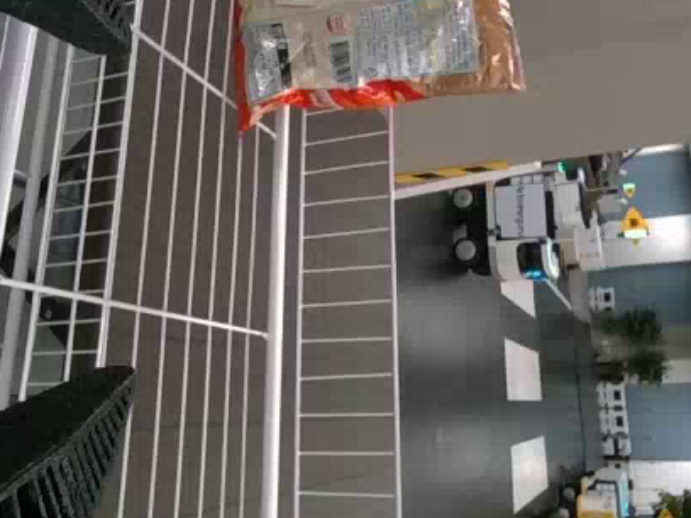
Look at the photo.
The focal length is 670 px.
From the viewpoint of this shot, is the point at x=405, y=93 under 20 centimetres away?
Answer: No
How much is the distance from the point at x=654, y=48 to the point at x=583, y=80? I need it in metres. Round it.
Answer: It's about 0.20 metres.
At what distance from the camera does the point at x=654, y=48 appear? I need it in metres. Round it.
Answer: That's 1.48 metres.
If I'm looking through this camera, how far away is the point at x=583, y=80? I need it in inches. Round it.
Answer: Roughly 64 inches.
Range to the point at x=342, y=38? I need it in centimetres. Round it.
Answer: The depth is 48 centimetres.
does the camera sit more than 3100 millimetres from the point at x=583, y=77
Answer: No
